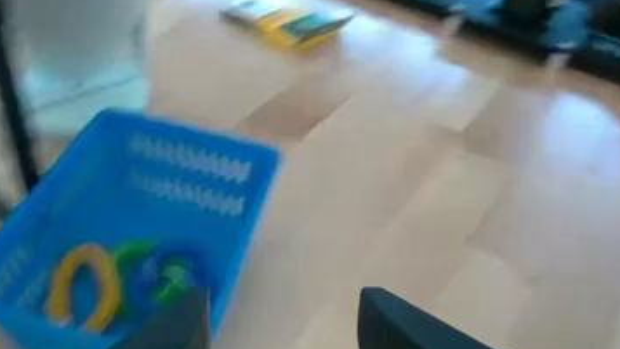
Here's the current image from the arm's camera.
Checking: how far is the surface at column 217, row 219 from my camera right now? It's 35.2 centimetres away.
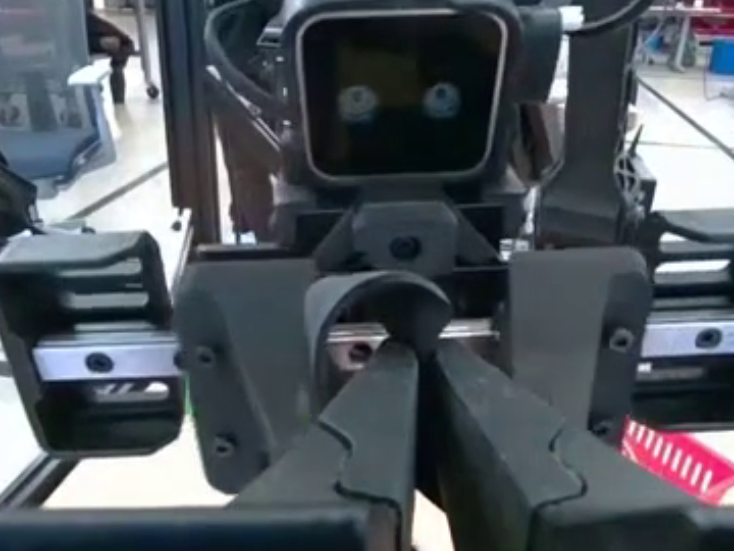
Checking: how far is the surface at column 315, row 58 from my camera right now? It's 13.9 centimetres away.
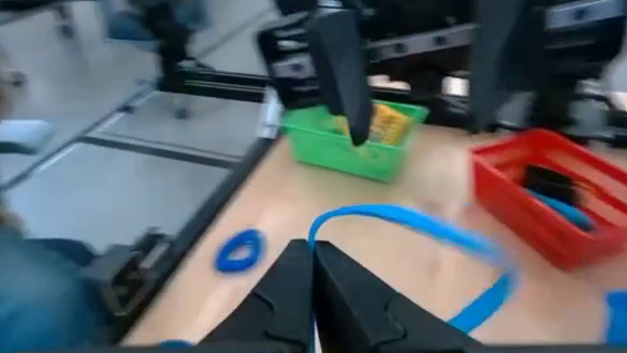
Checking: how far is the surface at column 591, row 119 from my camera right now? It's 58.1 centimetres away.
